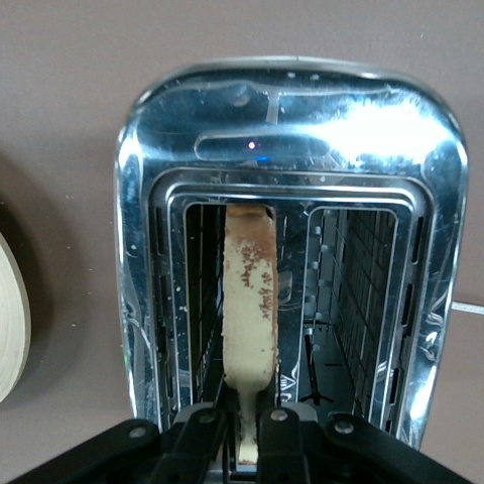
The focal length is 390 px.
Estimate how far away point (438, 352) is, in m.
0.186
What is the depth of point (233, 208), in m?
0.159
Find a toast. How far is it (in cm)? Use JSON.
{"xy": [251, 308], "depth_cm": 13.6}
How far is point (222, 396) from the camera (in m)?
0.133
